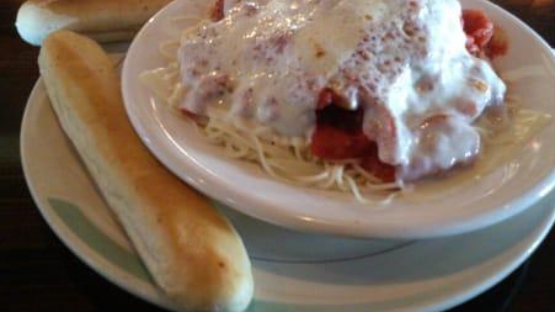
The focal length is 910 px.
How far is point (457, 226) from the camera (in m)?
0.460
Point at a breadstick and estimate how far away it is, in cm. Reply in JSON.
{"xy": [145, 186], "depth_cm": 48.8}
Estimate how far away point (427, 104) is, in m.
0.527
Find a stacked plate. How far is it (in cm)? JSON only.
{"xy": [316, 225], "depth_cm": 46.2}
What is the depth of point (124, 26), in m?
0.666
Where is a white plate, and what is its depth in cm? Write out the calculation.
Position in the image: (287, 257)
Opposite edges: (36, 201), (501, 279)
Apparent span = √((501 − 36)² + (279 − 201)²) = 471 px
True span ≈ 24.9 cm
Depth = focal length × true span / apparent span = 910 × 24.9 / 471 = 48.1 cm
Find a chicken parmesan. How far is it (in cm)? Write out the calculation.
Position in the image: (341, 75)
Opposite edges: (156, 75), (503, 83)
Apparent span = √((503 − 156)² + (83 − 75)²) = 347 px
True span ≈ 20.2 cm
Depth = focal length × true span / apparent span = 910 × 20.2 / 347 = 53.0 cm
